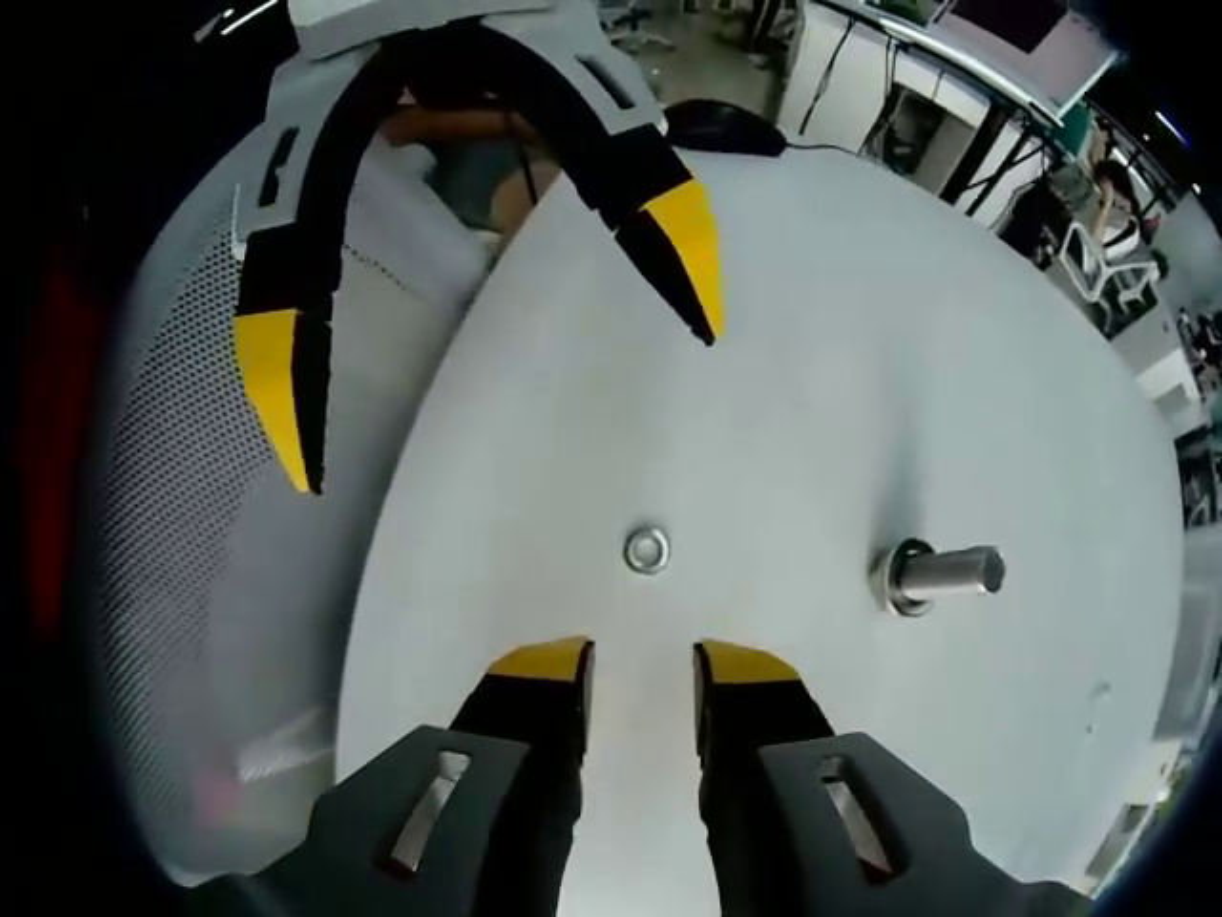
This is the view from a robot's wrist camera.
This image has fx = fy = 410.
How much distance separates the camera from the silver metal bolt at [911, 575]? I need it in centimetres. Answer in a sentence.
The silver metal bolt at [911, 575] is at a depth of 13.4 centimeters.

